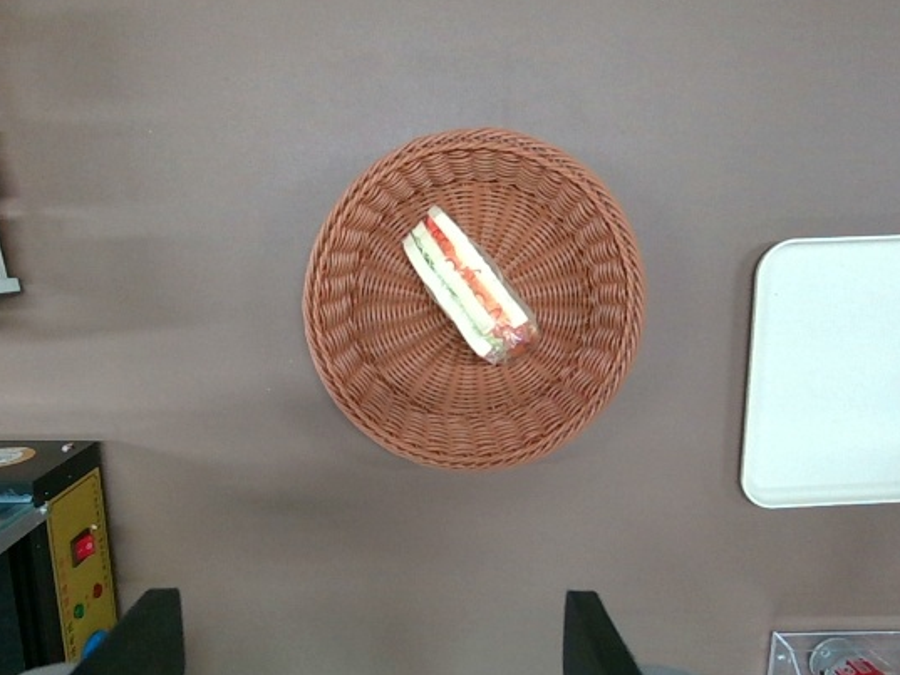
Expressed in the hand's own frame, the displacement to the sandwich at (466, 285) is 0.046 m to the right, 0.077 m up and 0.367 m forward.
